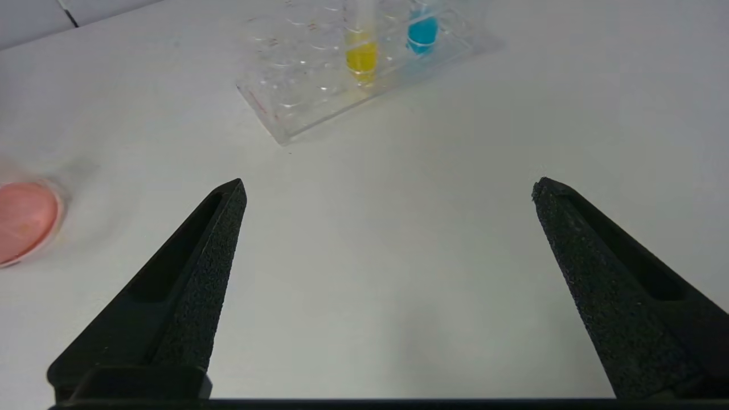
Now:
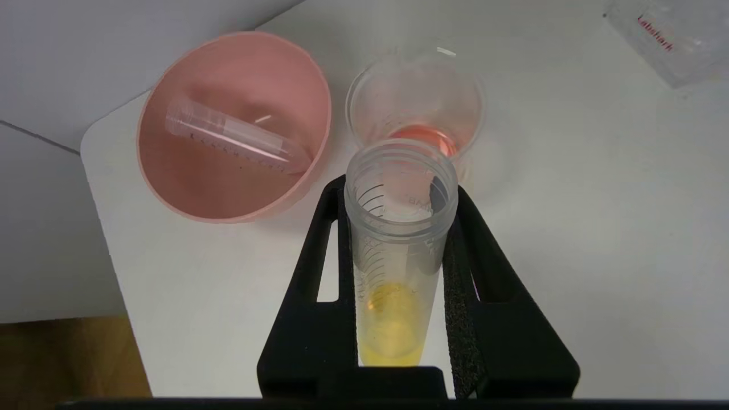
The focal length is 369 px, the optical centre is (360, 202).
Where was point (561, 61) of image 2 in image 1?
[194, 125]
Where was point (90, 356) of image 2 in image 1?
out of view
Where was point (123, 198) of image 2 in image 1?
out of view
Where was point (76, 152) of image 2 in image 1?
out of view
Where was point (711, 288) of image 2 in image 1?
[285, 329]
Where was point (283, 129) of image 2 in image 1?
out of view
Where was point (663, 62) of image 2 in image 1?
[276, 126]
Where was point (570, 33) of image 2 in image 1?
[208, 103]
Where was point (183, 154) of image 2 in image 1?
out of view
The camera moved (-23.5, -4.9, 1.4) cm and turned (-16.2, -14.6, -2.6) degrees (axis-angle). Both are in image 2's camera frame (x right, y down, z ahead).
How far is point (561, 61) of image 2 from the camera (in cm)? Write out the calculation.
Match in image 1: (194, 125)
Lens distortion: small
Corrected for the turn = (194, 125) rotated by (16.2, 14.6, 2.6) degrees = (293, 11)
Disparity in x = 293 - 561 = -268 px
Pixels from centre = 293 - 360 = -67 px
Depth = (focal length * move right - pixels from centre * move ahead) / disparity = (369 * (-23.5) - (-67) * 1.4) / (-268) = (-8671.5 - (-93.8)) / (-268) = -8577.7 / (-268) = 32.0 cm
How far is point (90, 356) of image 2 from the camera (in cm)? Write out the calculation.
Match in image 1: out of view, so can't triangulate
Depth ~ 117.6 cm
